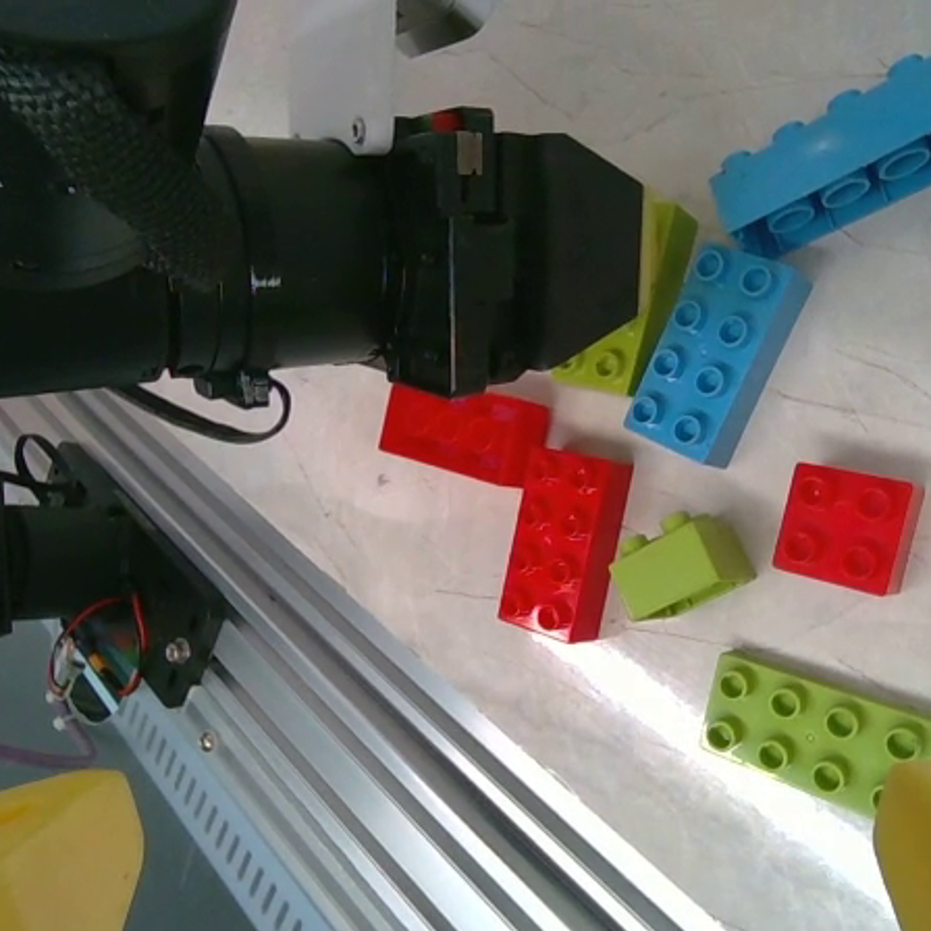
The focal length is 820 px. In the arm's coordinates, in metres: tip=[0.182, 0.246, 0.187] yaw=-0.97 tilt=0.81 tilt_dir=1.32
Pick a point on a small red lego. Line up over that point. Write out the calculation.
Small red lego: pixel (848, 520)
Spot straight below the gripper: (855, 676)
Offset right in the image ≈ 0.005 m
Offset up in the image ≈ 0.044 m
Image right, in the arm's axes = (cos(yaw), sin(yaw)) = (cos(-0.97), sin(-0.97)) = (0.565, -0.825)
Image up, in the arm's axes = (-sin(yaw), cos(yaw)) = (0.825, 0.565)
Move = offset right * image right + offset up * image up = 0.005 * (0.565, -0.825) + 0.044 * (0.825, 0.565) = (0.039, 0.021) m
New position = tip + move = (0.182, 0.246) + (0.039, 0.021) = (0.221, 0.267) m
Distance to move = sqrt(0.039^2 + 0.021^2) = 0.044 m
Lined up before moving (within 0.02 m)? 0.044 >= 0.02, so no
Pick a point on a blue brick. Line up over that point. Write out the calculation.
Blue brick: pixel (738, 306)
Spot straight below the gripper: (855, 676)
Offset right in the image ≈ -0.022 m
Offset up in the image ≈ 0.111 m
Image right, in the arm's axes = (cos(yaw), sin(yaw)) = (cos(-0.97), sin(-0.97)) = (0.565, -0.825)
Image up, in the arm's axes = (-sin(yaw), cos(yaw)) = (0.825, 0.565)
Move = offset right * image right + offset up * image up = -0.022 * (0.565, -0.825) + 0.111 * (0.825, 0.565) = (0.079, 0.081) m
New position = tip + move = (0.182, 0.246) + (0.079, 0.081) = (0.261, 0.327) m
Distance to move = sqrt(0.079^2 + 0.081^2) = 0.113 m
Lined up before moving (within 0.02 m)? 0.113 >= 0.02, so no
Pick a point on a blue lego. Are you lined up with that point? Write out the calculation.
Blue lego: pixel (890, 140)
Spot straight below the gripper: (855, 676)
Offset right in the image ≈ 0.025 m
Offset up in the image ≈ 0.141 m
Image right, in the arm's axes = (cos(yaw), sin(yaw)) = (cos(-0.97), sin(-0.97)) = (0.565, -0.825)
Image up, in the arm's axes = (-sin(yaw), cos(yaw)) = (0.825, 0.565)
Move = offset right * image right + offset up * image up = 0.025 * (0.565, -0.825) + 0.141 * (0.825, 0.565) = (0.130, 0.059) m
New position = tip + move = (0.182, 0.246) + (0.130, 0.059) = (0.312, 0.305) m
Distance to move = sqrt(0.130^2 + 0.059^2) = 0.143 m
Lined up (within 0.02 m)? 0.143 >= 0.02, so no
